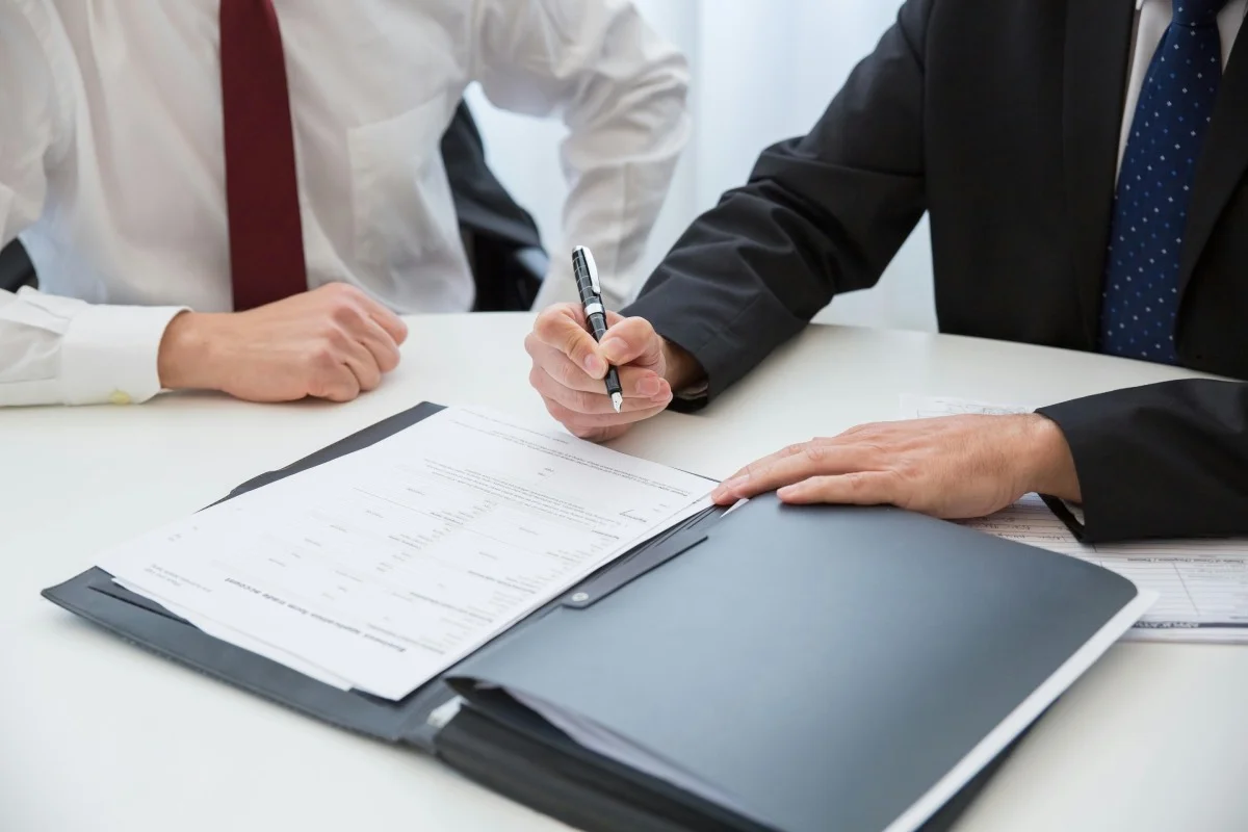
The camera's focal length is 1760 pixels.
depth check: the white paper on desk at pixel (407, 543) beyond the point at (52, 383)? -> no
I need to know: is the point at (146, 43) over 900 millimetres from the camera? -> yes
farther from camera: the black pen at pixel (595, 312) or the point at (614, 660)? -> the black pen at pixel (595, 312)
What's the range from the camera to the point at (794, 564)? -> 806 millimetres
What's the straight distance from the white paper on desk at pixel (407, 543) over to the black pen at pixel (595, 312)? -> 195 millimetres
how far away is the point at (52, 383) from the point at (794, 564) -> 498 millimetres
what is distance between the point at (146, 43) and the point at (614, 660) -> 651 millimetres
